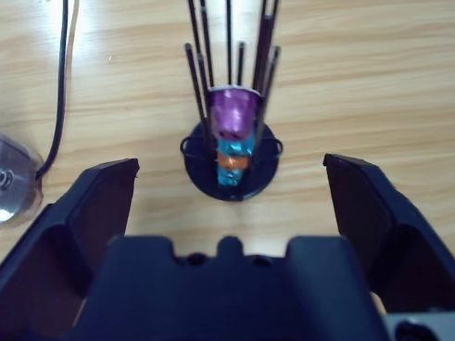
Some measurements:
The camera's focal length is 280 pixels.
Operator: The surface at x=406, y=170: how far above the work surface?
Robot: 0.0 centimeters
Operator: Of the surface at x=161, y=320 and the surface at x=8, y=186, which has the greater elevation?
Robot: the surface at x=161, y=320
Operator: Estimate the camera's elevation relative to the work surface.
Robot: 30.6 centimeters
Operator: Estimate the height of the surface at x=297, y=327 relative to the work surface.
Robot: 25.7 centimeters
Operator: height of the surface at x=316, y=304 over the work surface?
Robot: 25.5 centimeters
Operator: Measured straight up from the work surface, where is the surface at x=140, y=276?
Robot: 25.0 centimeters
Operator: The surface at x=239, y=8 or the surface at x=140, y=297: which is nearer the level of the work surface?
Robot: the surface at x=239, y=8
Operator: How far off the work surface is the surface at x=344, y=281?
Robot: 25.3 centimeters
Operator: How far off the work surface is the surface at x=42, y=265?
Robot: 23.2 centimeters
